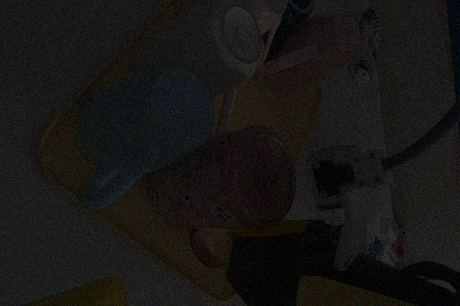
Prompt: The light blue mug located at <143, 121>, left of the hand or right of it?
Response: left

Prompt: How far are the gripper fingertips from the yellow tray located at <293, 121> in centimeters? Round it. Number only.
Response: 42

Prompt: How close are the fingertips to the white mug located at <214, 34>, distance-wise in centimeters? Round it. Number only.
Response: 20

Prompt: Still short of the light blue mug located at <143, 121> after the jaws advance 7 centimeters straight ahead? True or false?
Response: true

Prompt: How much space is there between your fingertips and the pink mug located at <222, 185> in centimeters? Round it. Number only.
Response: 13

